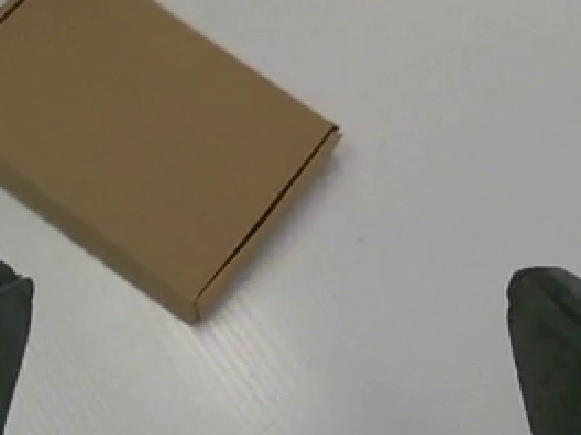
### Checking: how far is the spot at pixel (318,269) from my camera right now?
0.495 m

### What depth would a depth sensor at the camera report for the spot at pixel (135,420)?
0.461 m

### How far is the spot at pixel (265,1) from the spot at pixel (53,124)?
0.161 m

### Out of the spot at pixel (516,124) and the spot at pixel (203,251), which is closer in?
The spot at pixel (203,251)

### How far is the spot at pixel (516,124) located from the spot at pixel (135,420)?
0.285 m

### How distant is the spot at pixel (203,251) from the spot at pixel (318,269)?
0.073 m

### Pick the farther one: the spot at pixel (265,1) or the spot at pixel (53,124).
The spot at pixel (265,1)

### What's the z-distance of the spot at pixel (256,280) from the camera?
0.489 m

